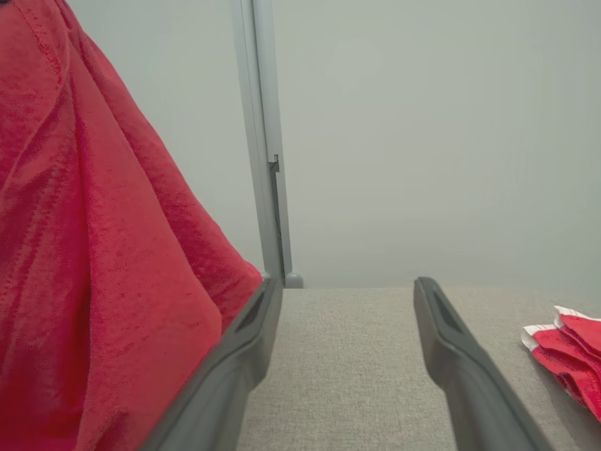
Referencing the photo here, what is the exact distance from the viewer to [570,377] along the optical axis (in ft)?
0.648

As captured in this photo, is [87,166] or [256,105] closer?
[87,166]

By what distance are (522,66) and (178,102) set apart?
0.632 m

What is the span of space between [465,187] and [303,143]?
0.336 metres

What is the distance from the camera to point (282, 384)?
24.6 cm

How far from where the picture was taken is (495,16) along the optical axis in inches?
21.50

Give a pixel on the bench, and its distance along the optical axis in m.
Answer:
[342,363], 0.265 m

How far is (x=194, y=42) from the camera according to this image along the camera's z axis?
2.080 ft

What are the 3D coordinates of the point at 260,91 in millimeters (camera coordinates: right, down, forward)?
(-72, -247, 651)

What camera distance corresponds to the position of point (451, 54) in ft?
1.882

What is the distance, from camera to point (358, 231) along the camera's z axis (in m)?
0.696

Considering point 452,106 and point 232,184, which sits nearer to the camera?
point 452,106

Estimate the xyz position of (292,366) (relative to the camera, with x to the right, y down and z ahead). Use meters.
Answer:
(-0.007, 0.118, 0.266)

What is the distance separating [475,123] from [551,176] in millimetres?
192

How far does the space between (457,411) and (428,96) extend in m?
0.635

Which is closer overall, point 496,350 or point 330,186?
point 496,350

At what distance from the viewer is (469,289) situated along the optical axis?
397 mm

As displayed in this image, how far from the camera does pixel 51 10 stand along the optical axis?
16.8 centimetres

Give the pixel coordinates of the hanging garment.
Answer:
(50, 257)
